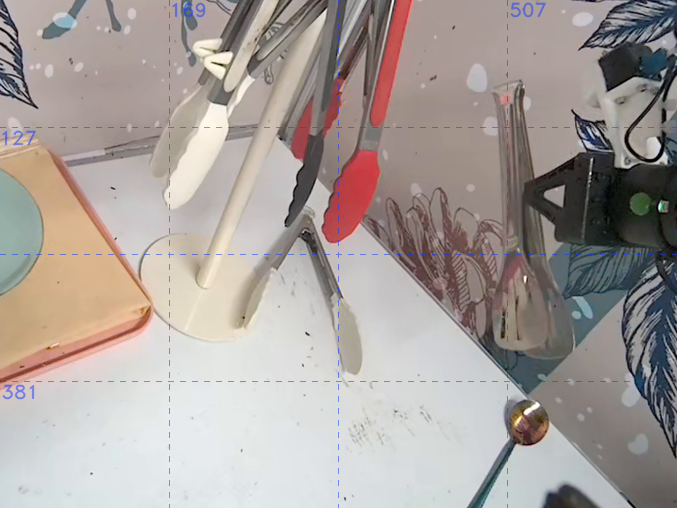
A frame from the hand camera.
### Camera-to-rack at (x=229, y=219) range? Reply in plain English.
The z-distance from the camera to the rack at (x=229, y=219) is 0.577 m.

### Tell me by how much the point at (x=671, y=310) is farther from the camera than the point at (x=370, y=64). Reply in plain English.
The extra depth of the point at (x=671, y=310) over the point at (x=370, y=64) is 0.293 m.

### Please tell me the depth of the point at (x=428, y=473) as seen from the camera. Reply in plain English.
Relative to the camera, the point at (x=428, y=473) sits at a depth of 0.619 m.

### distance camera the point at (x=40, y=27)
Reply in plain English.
Measured from the camera, the point at (x=40, y=27) is 0.583 m away.

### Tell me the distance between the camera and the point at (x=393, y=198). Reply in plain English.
Seen from the camera, the point at (x=393, y=198) lies at a depth of 0.913 m.

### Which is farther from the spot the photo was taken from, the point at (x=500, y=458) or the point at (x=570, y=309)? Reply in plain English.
Checking the point at (x=500, y=458) against the point at (x=570, y=309), the farther from the camera turns out to be the point at (x=570, y=309).

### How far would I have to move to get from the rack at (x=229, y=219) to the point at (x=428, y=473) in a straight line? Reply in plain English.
A straight line from the rack at (x=229, y=219) to the point at (x=428, y=473) would be 0.301 m long.

